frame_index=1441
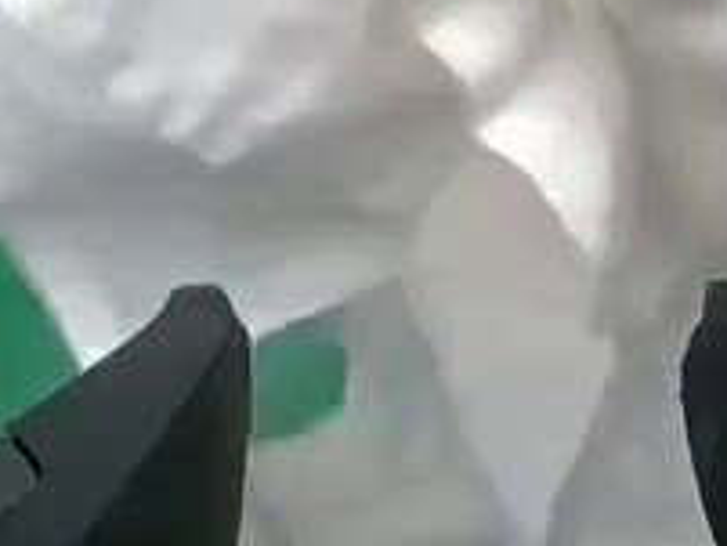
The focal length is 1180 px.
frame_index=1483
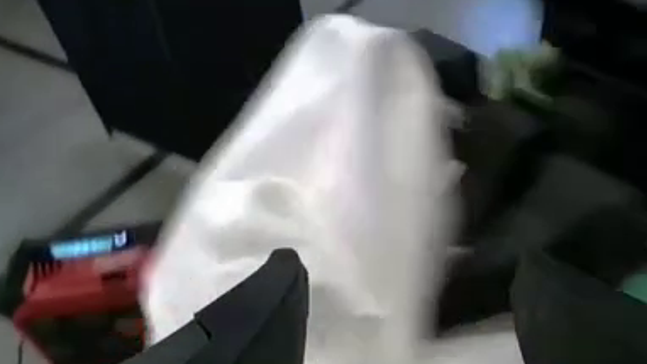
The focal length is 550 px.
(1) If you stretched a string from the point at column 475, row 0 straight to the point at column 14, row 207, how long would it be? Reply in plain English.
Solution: Around 2290 mm, point to point.
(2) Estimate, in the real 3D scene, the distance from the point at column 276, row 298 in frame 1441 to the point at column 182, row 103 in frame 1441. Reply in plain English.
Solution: The distance is about 40 mm.
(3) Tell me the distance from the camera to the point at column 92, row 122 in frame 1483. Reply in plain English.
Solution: 2360 mm, roughly.
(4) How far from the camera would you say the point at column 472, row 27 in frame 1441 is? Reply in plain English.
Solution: 172 mm or so.
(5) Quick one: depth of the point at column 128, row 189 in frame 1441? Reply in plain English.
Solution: The depth is 190 mm.
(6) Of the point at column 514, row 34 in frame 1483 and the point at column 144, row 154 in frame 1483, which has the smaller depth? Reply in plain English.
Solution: The point at column 144, row 154 in frame 1483, by the look of it.
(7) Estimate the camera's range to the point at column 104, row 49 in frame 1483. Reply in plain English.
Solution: The point at column 104, row 49 in frame 1483 sits about 1794 mm away.
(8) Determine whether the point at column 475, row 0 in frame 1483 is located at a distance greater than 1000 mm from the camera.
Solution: Yes.
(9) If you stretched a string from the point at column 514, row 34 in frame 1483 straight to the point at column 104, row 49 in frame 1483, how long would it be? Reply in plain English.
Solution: 1763 mm or so.
